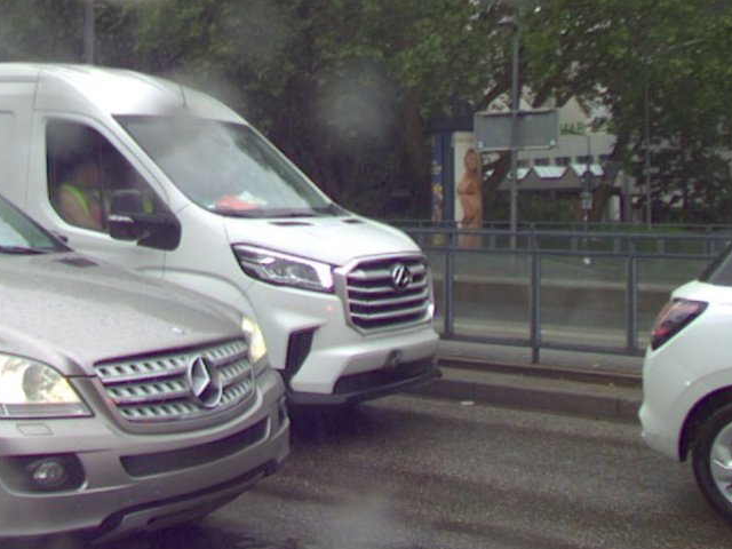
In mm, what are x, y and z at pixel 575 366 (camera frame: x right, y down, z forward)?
(1494, 635, 9108)

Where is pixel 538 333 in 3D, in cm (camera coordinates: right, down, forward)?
(134, 44, 993)

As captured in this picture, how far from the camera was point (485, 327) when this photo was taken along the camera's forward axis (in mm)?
11441

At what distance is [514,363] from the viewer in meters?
9.35

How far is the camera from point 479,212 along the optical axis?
35.5 metres

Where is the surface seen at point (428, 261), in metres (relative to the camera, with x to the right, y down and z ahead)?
(0.38, -0.09, 7.58)

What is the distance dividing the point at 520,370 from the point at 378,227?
6.98 ft

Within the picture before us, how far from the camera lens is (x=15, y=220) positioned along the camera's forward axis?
5.35m

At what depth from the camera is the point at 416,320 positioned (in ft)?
23.9

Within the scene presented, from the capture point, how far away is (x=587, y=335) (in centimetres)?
1092

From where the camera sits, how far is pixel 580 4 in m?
32.6

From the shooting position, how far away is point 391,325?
23.4 feet

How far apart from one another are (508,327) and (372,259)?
15.0 feet

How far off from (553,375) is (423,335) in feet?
6.84

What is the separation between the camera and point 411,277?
24.3 ft
